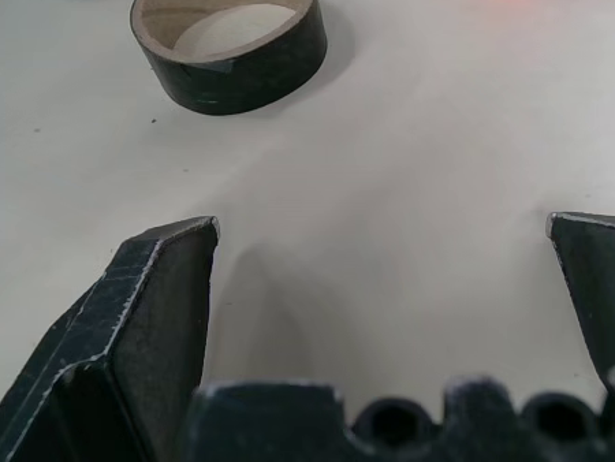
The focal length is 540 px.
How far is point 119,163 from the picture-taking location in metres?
0.129

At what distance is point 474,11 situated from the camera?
0.456 feet

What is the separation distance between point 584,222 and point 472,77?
55mm

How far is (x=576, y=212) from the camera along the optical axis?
0.104 metres

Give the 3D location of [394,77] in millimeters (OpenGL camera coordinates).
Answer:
(21, 37, -131)

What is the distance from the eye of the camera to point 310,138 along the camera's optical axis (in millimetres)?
124

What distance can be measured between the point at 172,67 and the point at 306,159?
0.125 ft

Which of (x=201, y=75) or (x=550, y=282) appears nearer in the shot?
(x=550, y=282)

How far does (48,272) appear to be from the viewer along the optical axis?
114 mm

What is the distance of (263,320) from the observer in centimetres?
10.2

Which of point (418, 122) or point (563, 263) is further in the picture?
point (418, 122)

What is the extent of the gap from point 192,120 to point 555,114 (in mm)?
84

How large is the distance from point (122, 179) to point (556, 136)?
97mm

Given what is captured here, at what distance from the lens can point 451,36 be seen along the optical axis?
13.5 centimetres

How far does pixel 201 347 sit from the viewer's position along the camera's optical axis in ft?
0.319

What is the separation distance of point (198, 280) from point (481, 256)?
5.3cm

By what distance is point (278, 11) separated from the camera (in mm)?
148

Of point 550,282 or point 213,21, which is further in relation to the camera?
point 213,21

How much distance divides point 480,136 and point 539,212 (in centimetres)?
2.3

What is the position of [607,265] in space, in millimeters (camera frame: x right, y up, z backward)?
(45, -5, -79)

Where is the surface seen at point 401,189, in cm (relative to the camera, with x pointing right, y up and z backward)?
(2.0, 0.9, -11.3)
